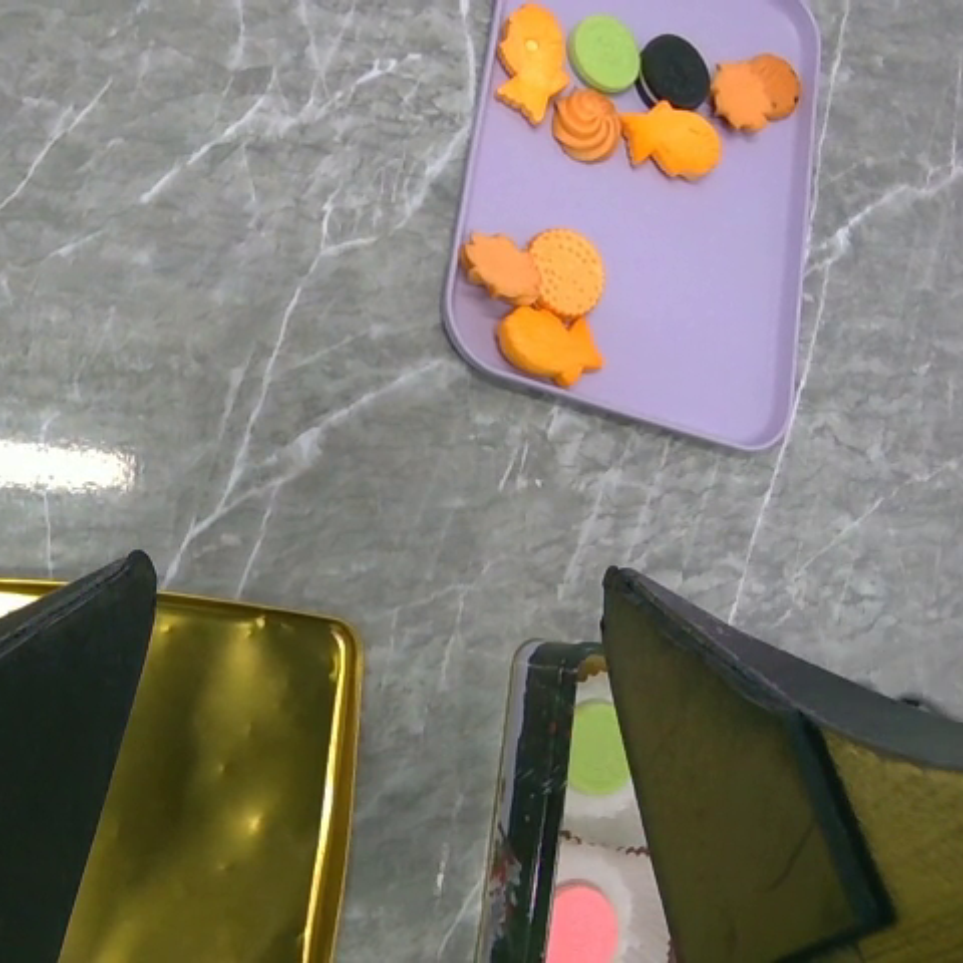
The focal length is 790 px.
Prompt: distance gripper fingertips→the green cookie located at (602, 49)? Answer in cm. Answer in a sentence.
Response: The straight-line distance between the gripper tips and the green cookie located at (602, 49) is 40.8 centimeters.

